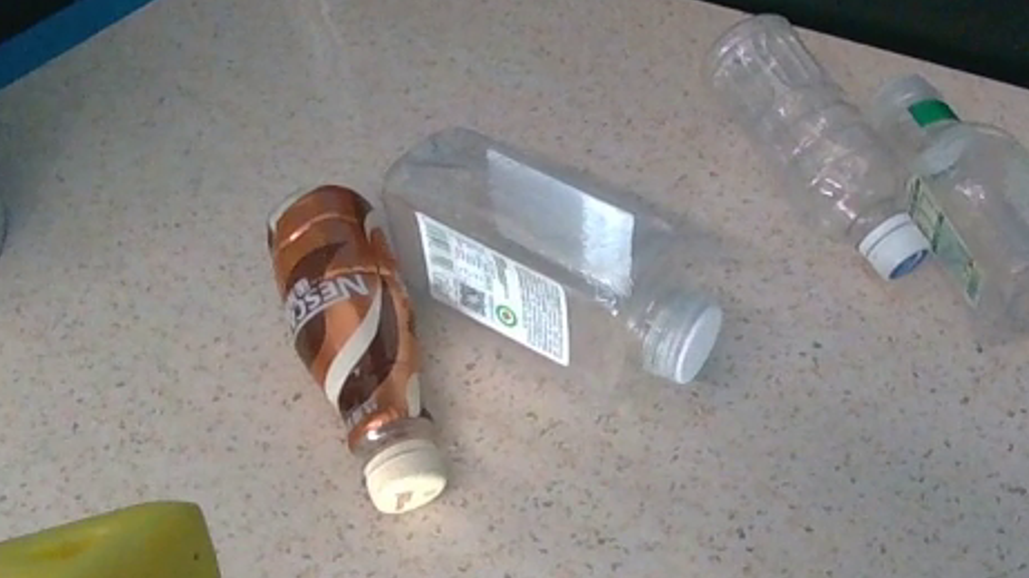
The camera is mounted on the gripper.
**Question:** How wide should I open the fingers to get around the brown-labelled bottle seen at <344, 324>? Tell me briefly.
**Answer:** Just about 2.0 in.

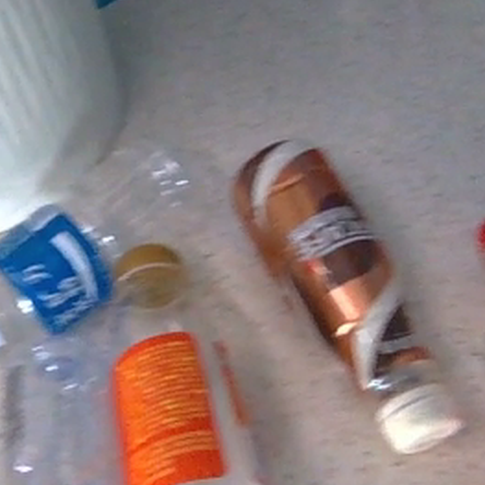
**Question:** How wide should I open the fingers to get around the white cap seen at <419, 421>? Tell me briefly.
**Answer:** Just about 1.3 in.

